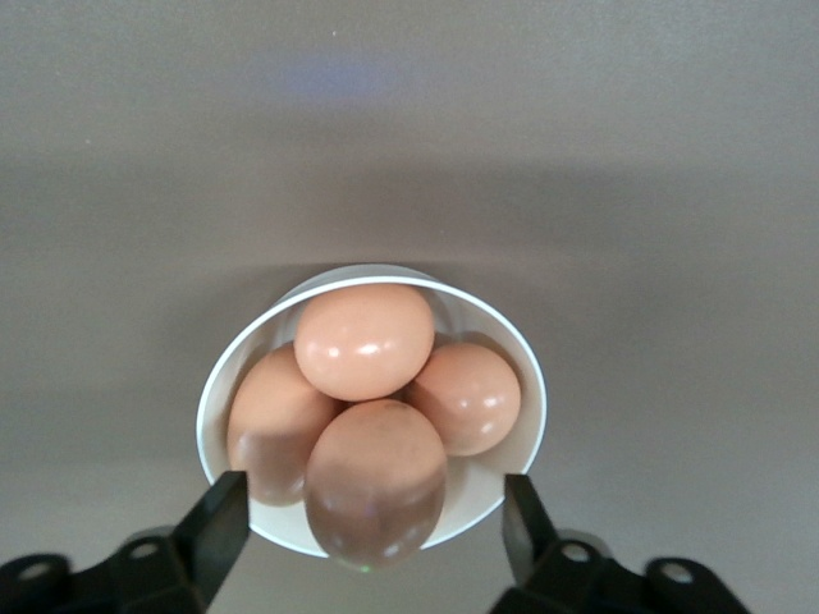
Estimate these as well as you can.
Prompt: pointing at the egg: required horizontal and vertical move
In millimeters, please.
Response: 0 mm to the left and 11 mm up should do it.

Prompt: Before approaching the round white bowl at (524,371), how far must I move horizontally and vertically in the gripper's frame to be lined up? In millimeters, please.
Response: The alignment correction needed for the round white bowl at (524,371) in the gripper's own frame is 52 mm to the right and 35 mm up.

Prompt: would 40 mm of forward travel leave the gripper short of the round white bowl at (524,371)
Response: no

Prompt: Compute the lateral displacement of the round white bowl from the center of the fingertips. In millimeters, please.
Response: It's 52 mm to the right.

